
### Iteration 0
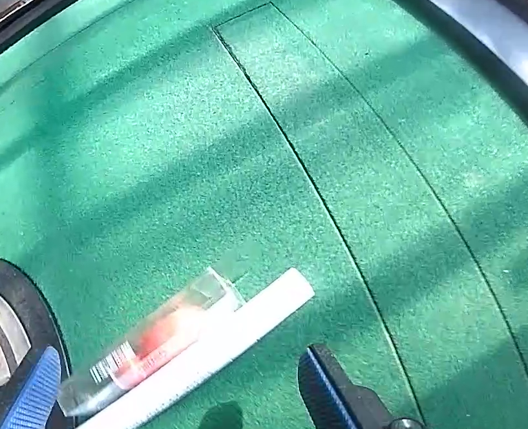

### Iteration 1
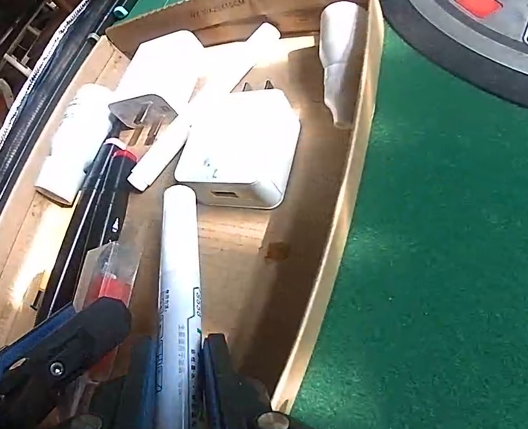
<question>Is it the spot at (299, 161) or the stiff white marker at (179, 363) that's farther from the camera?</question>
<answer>spot at (299, 161)</answer>
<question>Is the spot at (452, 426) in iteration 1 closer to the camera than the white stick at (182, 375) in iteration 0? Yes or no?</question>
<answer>yes</answer>
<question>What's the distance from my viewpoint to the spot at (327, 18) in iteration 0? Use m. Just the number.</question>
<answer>0.244</answer>
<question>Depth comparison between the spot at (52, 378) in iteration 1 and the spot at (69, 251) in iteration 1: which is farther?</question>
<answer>spot at (69, 251) in iteration 1</answer>
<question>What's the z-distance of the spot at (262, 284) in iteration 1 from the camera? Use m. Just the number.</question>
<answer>0.161</answer>
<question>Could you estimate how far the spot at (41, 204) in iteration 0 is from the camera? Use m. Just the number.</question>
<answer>0.229</answer>
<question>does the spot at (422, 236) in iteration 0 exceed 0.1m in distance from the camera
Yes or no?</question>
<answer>yes</answer>
